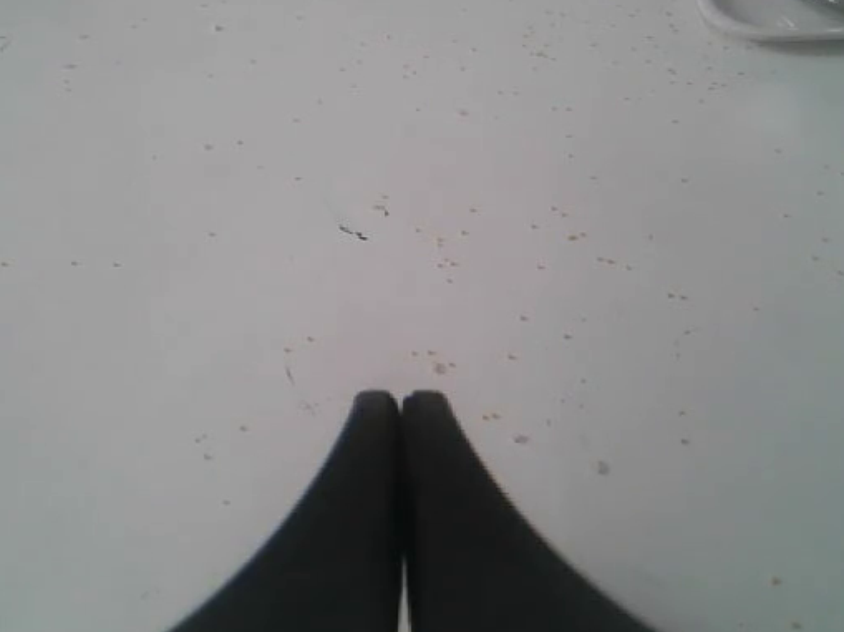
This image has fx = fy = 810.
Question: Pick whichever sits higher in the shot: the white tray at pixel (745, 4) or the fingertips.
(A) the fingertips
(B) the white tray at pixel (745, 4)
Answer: B

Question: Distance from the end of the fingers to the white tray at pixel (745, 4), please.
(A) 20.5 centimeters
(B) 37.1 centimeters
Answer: B

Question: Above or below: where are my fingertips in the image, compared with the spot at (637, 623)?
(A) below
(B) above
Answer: B

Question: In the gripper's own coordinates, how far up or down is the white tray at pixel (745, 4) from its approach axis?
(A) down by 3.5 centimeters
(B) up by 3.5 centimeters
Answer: B

